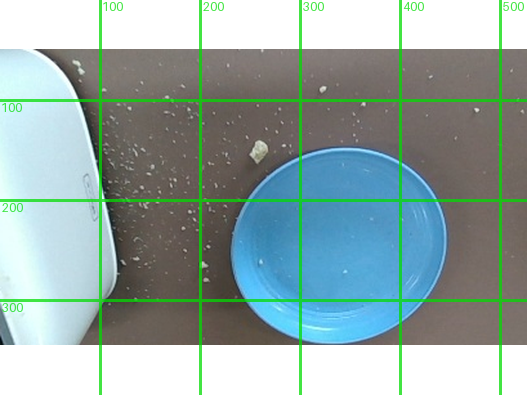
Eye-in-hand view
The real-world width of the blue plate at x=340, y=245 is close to 19.8 cm.
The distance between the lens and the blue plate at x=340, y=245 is 47.4 cm.
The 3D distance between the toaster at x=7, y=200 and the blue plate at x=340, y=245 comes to 28.1 cm.
